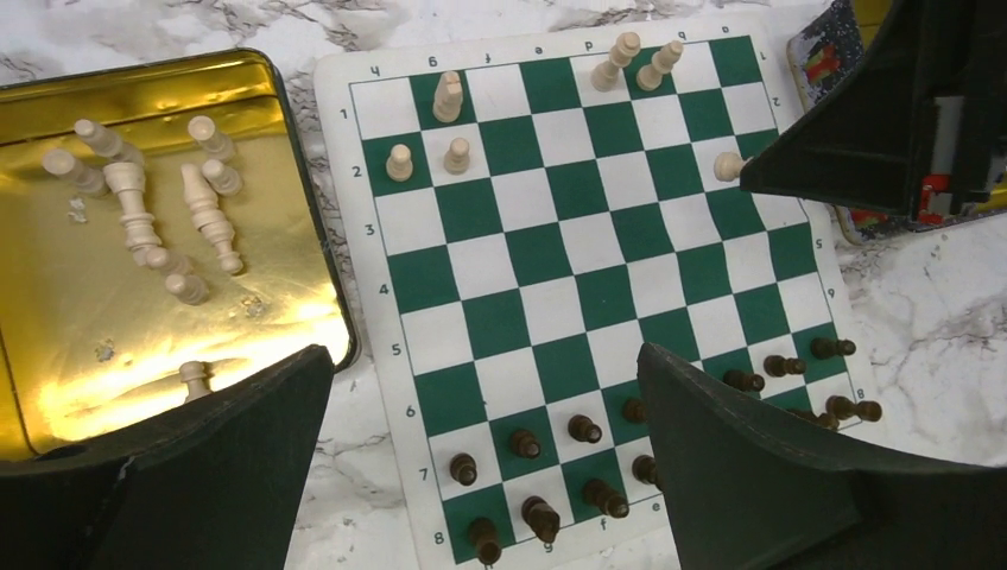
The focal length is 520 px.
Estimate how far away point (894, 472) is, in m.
0.054
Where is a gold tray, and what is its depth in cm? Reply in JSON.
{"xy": [73, 358], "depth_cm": 26.8}
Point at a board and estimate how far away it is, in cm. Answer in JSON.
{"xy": [558, 273], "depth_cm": 33.0}
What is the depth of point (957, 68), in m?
0.179
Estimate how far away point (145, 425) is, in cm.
8.8
